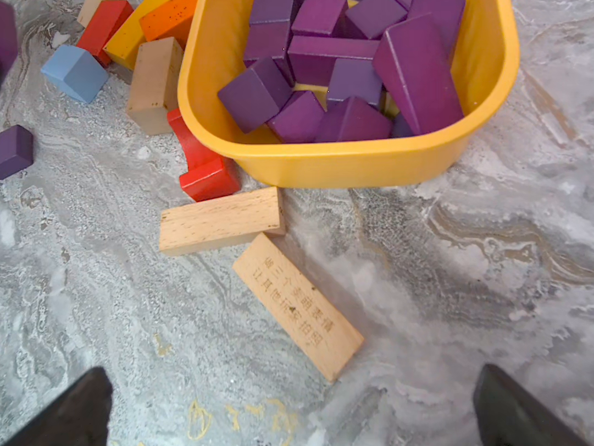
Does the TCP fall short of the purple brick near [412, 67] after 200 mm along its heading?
nope
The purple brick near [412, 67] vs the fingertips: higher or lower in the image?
higher
